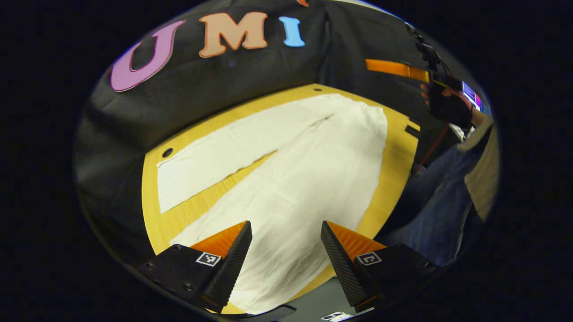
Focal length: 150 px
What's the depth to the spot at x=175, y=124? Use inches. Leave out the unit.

16.5

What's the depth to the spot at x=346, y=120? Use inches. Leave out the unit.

16.9

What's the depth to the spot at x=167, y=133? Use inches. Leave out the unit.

16.3

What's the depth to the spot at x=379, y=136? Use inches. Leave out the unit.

14.6

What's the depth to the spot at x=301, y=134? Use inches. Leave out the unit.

15.2

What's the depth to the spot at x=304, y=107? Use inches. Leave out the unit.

19.7

